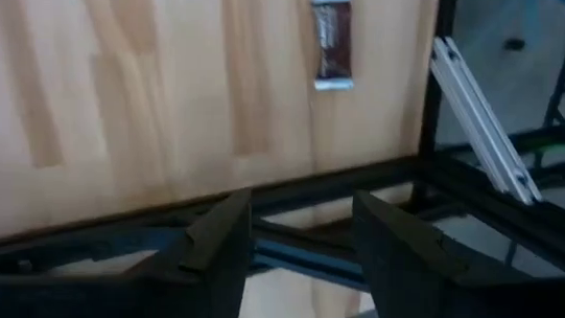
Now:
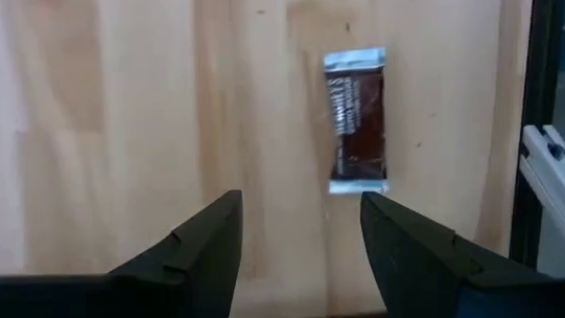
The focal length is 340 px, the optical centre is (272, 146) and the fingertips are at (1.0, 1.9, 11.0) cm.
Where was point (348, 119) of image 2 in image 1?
[329, 37]
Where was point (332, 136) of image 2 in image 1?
[316, 47]
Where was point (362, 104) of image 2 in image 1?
[338, 27]
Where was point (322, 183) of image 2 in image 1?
[309, 82]
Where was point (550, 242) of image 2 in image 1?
[446, 118]
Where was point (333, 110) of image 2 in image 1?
[318, 29]
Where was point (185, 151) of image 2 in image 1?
[217, 66]
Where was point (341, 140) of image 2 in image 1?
[324, 52]
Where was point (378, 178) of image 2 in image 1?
[347, 76]
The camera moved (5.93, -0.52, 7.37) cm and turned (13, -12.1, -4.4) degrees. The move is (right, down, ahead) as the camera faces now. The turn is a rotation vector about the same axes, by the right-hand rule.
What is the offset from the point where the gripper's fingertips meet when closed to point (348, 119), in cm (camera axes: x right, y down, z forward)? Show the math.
In image 1: (329, 37)
Lens distortion: small
With the camera's turn undone = (329, 37) rotated by (-13, 12.1, 4.4) degrees = (408, 121)
Shift in x = 408 - 348 = 60 px
Pixels from centre = 408 - 272 = 136 px
Depth = (focal length * move right - pixels from centre * move ahead) / shift = (340 * 5.93 - 136 * 7.37) / 60 = (2016.2 - 1002.32) / 60 = 1013.88 / 60 = 16.9 cm
Right of the camera = (x - centre x) * depth / focal length = (348 - 272) * 16.9 / 340 = 3.8 cm
Down from the camera = (y - centre y) * depth / focal length = (119 - 146) * 16.9 / 340 = -1.3 cm
Offset = (right, down, depth) - fingertips = (3.8, -1.3, 16.9) - (1.0, 1.9, 11.0) = (2.8, -3.2, 5.9) cm
Between the fingers? no
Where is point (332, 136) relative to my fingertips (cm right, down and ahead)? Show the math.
In image 1: (316, 47)
Lens distortion: small
With the camera's turn undone = (316, 47) rotated by (-13, 12.1, 4.4) degrees = (394, 130)
Shift in x = 394 - 332 = 62 px
Pixels from centre = 394 - 272 = 122 px
Depth = (focal length * move right - pixels from centre * move ahead) / shift = (340 * 5.93 - 122 * 7.37) / 62 = (2016.2 - 899.14) / 62 = 1117.06 / 62 = 18.0 cm
Right of the camera = (x - centre x) * depth / focal length = (332 - 272) * 18.0 / 340 = 3.2 cm
Down from the camera = (y - centre y) * depth / focal length = (136 - 146) * 18.0 / 340 = -0.5 cm
Offset = (right, down, depth) - fingertips = (3.2, -0.5, 18.0) - (1.0, 1.9, 11.0) = (2.2, -2.4, 7.0) cm
Between the fingers? no
